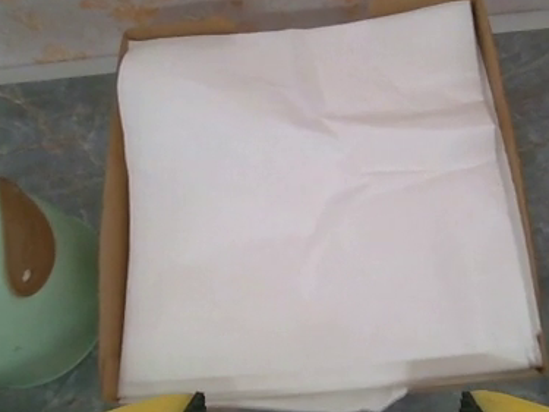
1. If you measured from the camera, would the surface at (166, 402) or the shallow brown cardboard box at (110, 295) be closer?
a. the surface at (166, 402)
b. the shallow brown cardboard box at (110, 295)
a
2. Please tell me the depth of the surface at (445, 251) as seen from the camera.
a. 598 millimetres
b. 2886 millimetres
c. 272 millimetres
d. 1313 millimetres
c
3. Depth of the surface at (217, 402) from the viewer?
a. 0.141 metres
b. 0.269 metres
b
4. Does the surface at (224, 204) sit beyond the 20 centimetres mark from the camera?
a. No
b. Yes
b
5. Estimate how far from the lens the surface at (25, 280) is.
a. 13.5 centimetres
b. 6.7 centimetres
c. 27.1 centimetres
c
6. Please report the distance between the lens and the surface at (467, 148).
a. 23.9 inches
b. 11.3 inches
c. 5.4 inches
b
